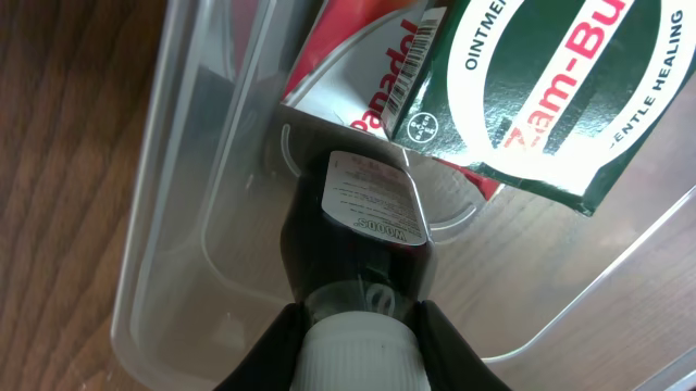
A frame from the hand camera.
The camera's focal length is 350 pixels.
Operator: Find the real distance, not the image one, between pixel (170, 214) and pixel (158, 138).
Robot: 4.0 centimetres.
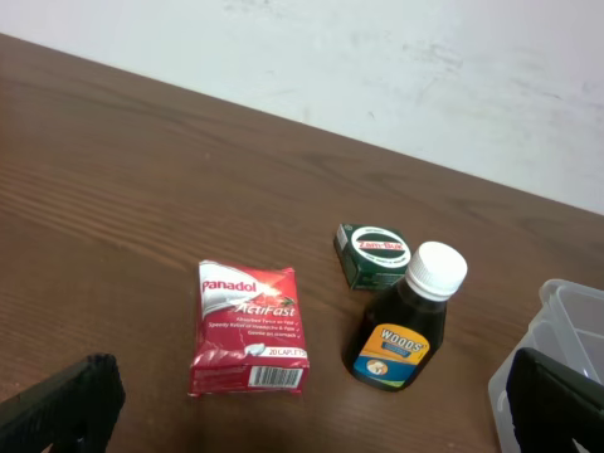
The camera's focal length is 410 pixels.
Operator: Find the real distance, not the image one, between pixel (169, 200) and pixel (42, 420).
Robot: 34.1 centimetres.
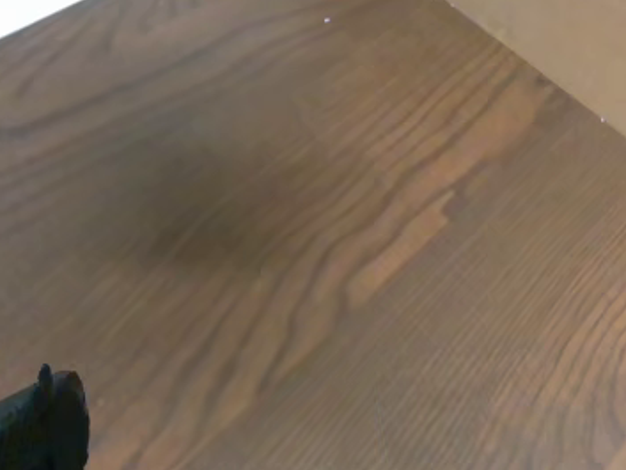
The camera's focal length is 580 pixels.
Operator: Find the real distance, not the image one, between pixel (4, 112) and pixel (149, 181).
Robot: 12.4 centimetres.
